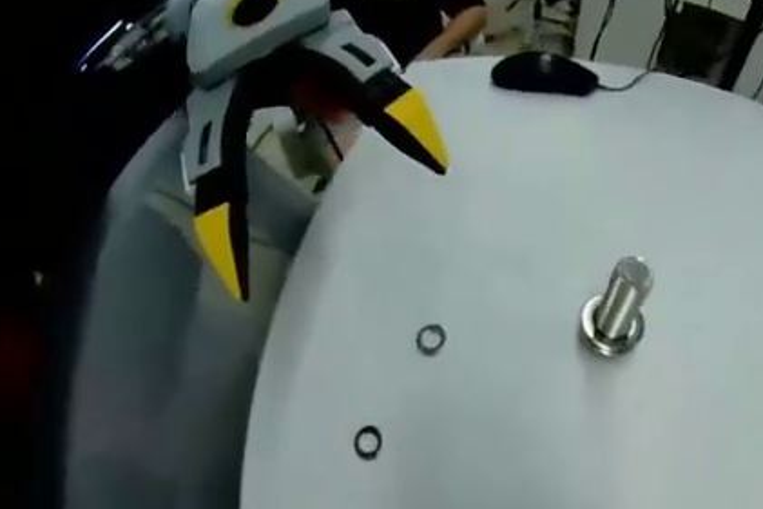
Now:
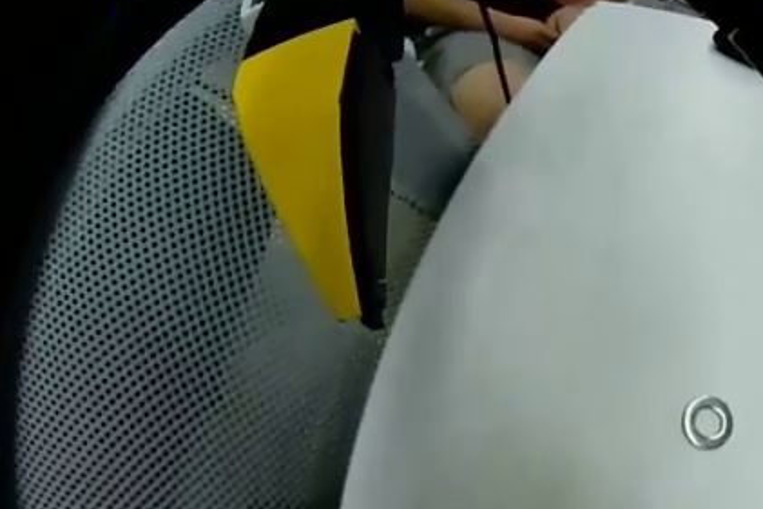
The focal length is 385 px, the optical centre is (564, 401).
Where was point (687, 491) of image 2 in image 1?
[422, 381]
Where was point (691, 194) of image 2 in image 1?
[436, 209]
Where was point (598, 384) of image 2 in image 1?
[370, 333]
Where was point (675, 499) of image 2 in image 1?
[415, 386]
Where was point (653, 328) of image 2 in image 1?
[401, 295]
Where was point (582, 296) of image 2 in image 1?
[363, 288]
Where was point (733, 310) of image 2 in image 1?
[452, 273]
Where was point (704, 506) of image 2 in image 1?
[433, 388]
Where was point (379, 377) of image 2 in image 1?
[265, 357]
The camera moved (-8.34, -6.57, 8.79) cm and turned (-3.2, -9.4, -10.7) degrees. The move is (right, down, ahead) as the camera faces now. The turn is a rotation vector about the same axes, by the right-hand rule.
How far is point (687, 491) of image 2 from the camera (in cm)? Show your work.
Match in image 1: (422, 381)
Lens distortion: too large to triangulate
Estimated depth ≈ 12.7 cm
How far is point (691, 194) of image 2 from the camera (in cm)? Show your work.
Match in image 1: (436, 209)
Lens distortion: too large to triangulate
Estimated depth ≈ 15.4 cm
